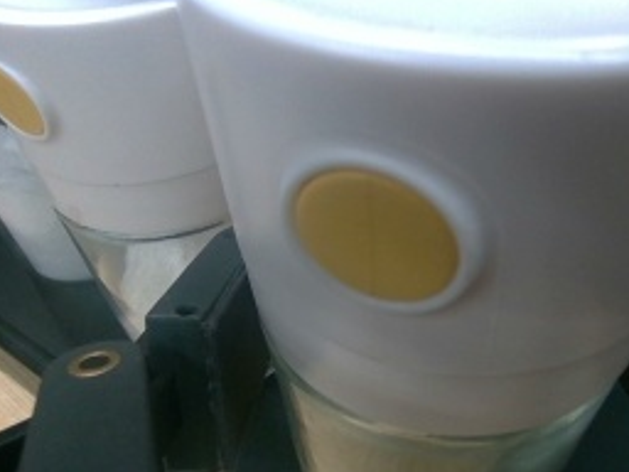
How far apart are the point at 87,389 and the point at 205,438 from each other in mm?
20

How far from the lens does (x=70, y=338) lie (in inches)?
7.63

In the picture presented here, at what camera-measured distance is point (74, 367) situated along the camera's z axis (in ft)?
0.217

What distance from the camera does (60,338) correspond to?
198 millimetres

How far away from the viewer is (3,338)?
0.655 ft

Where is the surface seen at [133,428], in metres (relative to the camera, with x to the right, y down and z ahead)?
(-0.018, 0.019, 0.057)

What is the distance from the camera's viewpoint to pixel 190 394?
0.242 ft

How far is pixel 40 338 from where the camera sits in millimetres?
201

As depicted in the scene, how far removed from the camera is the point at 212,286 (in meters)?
0.077

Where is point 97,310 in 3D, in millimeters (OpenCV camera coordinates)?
(-75, 26, 199)

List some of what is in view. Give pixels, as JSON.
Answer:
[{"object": "white-capped spice jar", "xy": [482, 207]}]

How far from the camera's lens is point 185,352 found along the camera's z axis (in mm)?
72
